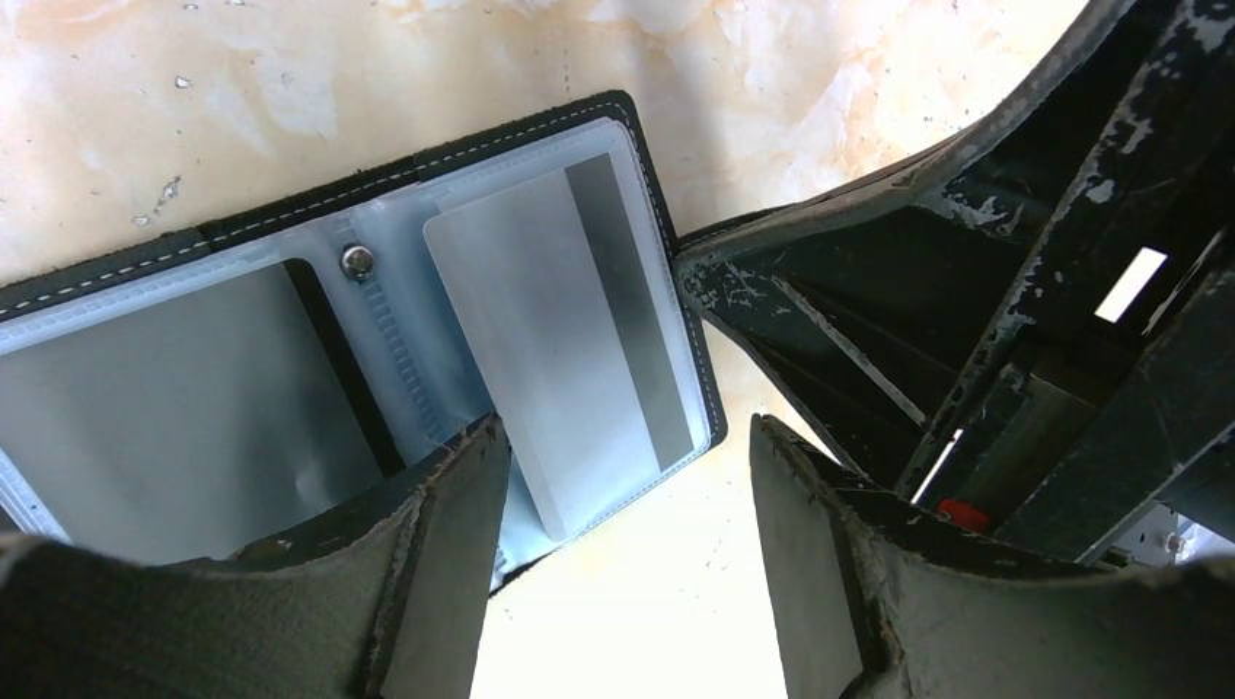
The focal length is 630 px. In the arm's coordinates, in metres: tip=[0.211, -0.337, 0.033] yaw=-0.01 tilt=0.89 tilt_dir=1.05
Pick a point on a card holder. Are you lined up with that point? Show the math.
Card holder: at (233, 377)
Spot straight below the gripper: (601, 420)
Gap right in the image ≈ -0.079 m
Gap up in the image ≈ 0.017 m
Image right, in the arm's axes = (cos(yaw), sin(yaw)) = (cos(-0.01), sin(-0.01)) = (1.000, -0.010)
Image up, in the arm's axes = (-sin(yaw), cos(yaw)) = (0.010, 1.000)
Move = gap right · image right + gap up · image up = -0.079 · (1.000, -0.010) + 0.017 · (0.010, 1.000) = (-0.079, 0.018) m
Goal = tip + move = (0.211, -0.337) + (-0.079, 0.018) = (0.132, -0.319) m
Distance to move = √((-0.079)² + 0.018²) = 0.081 m
Lined up (within 0.02 m)? 0.081 ≥ 0.02, so no
